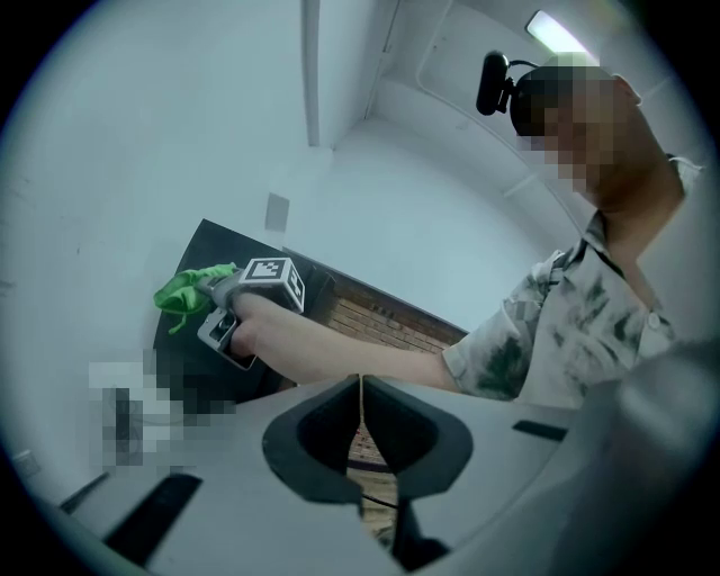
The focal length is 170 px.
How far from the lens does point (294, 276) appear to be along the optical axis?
257 mm

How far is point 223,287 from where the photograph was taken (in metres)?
0.198

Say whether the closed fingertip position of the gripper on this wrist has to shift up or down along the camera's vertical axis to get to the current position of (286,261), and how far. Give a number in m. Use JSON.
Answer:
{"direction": "up", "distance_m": 0.096}

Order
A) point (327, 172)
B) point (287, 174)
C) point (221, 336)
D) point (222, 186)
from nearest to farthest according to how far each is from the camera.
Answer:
1. point (221, 336)
2. point (222, 186)
3. point (287, 174)
4. point (327, 172)

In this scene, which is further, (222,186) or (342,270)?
(342,270)

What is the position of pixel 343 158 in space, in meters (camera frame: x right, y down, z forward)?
(-0.132, -1.088, 1.210)

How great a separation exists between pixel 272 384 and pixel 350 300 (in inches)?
37.01

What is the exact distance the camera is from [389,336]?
4.013 feet

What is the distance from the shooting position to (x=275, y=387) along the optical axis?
288 millimetres

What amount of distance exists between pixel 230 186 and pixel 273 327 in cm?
77.7

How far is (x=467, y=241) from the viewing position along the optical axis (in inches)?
50.62

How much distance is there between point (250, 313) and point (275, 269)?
74mm

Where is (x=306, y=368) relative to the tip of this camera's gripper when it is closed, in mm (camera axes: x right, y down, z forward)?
(-67, 37, 66)

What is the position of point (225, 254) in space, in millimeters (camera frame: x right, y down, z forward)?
(-304, -76, 324)

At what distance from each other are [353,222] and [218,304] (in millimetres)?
1078

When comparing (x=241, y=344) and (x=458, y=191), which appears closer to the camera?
(x=241, y=344)

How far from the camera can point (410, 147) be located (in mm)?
1344

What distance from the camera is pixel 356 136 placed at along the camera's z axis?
1.268 metres

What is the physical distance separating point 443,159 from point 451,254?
1087mm

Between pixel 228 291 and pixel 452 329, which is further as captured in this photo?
pixel 452 329

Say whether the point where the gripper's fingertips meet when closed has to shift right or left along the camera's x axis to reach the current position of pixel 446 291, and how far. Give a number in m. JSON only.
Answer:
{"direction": "right", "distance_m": 0.639}

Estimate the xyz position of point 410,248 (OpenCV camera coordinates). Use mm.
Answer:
(366, -293, 1185)

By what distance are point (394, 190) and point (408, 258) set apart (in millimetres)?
574

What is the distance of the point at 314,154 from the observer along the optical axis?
3.334 feet

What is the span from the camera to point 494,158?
1213 mm

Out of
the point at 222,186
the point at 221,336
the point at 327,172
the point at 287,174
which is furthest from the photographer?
the point at 327,172

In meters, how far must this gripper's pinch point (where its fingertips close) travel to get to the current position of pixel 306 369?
0.102
